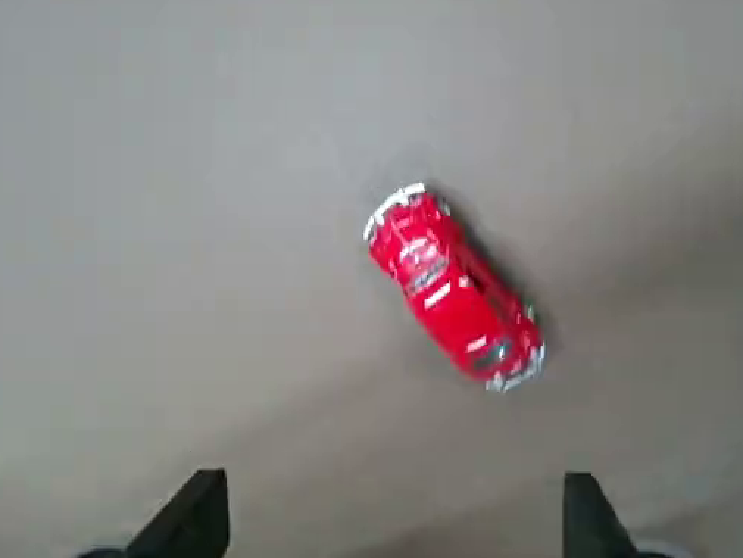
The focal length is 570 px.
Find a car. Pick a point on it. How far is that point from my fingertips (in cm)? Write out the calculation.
Where the fingertips would meet: at (399, 480), depth ≈ 15.6 cm
Car: at (480, 323), depth ≈ 29.1 cm
Ahead = object depth - fingertip depth = 29.1 - 15.6 = 13.5 cm
Right of the fingertips ≈ 3.4 cm
Down from the fingertips ≈ -3.6 cm
Total distance = sqrt(ahead^2 + right^2 + down^2) = sqrt(13.5^2 + 3.4^2 + (-3.6)^2) = 14.4 cm
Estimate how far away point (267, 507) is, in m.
0.38
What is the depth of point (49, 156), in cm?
34.7
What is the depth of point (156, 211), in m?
0.34
